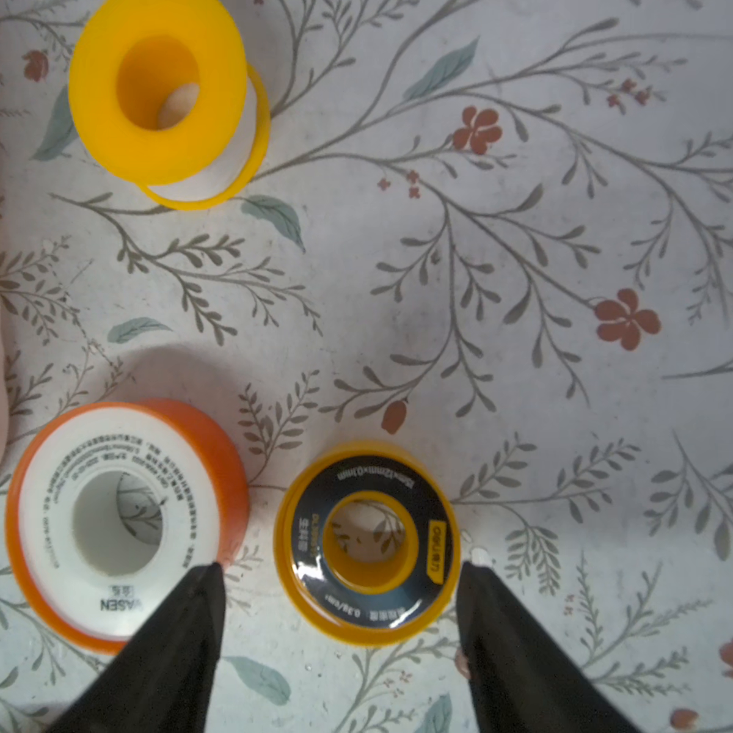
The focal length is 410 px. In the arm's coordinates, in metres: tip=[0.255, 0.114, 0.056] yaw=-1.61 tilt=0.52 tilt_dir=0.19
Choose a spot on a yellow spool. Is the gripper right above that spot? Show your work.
Yellow spool: at (341, 591)
Where the gripper would land: (358, 520)
Error right in the picture ≈ -0.004 m
Error up in the picture ≈ -0.015 m
Picture right, in the arm's axes = (cos(yaw), sin(yaw)) = (cos(-1.61), sin(-1.61)) = (-0.039, -0.999)
Picture up, in the arm's axes = (-sin(yaw), cos(yaw)) = (0.999, -0.039)
Move = error right * picture right + error up * picture up = -0.004 * (-0.039, -0.999) + (-0.015) * (0.999, -0.039) = (-0.015, 0.005) m
New position = tip + move = (0.255, 0.114) + (-0.015, 0.005) = (0.240, 0.119) m
Length of the move = sqrt((-0.015)^2 + 0.005^2) = 0.016 m
Lined up (within 0.02 m)? 0.016 < 0.02, so yes
